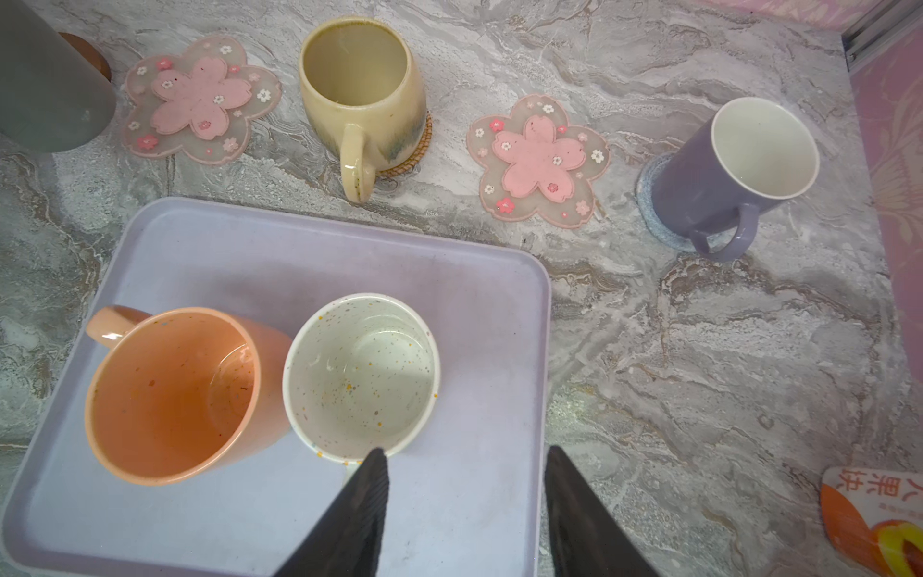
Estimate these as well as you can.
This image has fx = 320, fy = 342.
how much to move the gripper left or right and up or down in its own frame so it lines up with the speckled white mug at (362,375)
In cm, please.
Left: 8.5 cm / down: 9.7 cm
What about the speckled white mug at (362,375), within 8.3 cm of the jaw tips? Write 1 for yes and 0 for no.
0
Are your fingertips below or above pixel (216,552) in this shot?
Above
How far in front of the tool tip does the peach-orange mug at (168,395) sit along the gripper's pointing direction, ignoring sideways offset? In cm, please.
10.1 cm
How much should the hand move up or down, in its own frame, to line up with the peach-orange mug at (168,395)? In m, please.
Down: 0.073 m
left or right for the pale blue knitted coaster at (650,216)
Right
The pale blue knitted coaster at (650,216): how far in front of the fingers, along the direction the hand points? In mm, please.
265 mm
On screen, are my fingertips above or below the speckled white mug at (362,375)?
Below
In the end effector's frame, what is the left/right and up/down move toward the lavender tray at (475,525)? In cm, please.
Right: 0.9 cm / down: 18.2 cm
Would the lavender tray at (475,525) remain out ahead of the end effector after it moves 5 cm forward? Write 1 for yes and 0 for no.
1
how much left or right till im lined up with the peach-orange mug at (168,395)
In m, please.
Left: 0.201 m
